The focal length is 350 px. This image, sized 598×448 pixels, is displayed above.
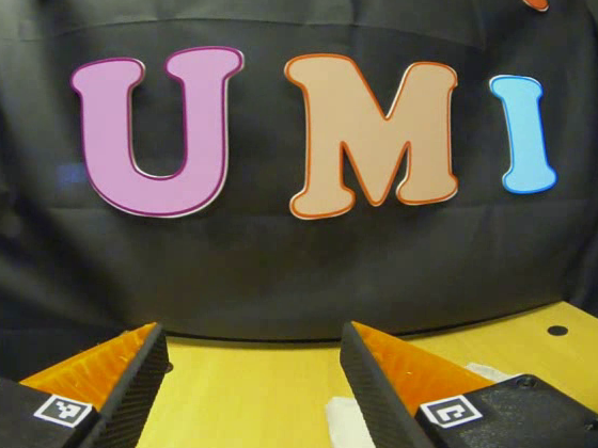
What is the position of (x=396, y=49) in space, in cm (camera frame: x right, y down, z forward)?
(18.3, -33.8, 51.2)

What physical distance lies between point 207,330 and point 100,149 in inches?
17.96

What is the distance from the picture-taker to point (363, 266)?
650mm

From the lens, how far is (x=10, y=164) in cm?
46.6

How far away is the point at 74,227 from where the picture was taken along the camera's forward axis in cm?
54.1

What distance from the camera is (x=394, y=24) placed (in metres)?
0.48

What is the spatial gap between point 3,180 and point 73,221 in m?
0.18

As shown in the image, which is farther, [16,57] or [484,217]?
[484,217]

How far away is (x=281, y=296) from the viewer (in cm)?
65.7

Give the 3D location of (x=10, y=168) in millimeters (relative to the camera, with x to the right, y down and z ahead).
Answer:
(-542, -100, 468)

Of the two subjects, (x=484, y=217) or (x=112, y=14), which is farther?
(x=484, y=217)

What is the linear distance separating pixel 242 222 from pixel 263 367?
1.109ft

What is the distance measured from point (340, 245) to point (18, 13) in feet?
2.59

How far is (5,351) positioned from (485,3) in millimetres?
1395

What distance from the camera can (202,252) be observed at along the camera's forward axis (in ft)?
1.97

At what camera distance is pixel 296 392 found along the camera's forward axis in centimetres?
55.9

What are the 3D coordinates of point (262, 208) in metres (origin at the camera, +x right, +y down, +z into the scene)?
(-0.063, -0.030, 0.586)

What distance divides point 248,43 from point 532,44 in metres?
0.62

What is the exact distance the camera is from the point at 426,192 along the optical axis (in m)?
0.62

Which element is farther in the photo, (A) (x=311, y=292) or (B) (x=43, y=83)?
(A) (x=311, y=292)

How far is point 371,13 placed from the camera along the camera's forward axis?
46.3 centimetres
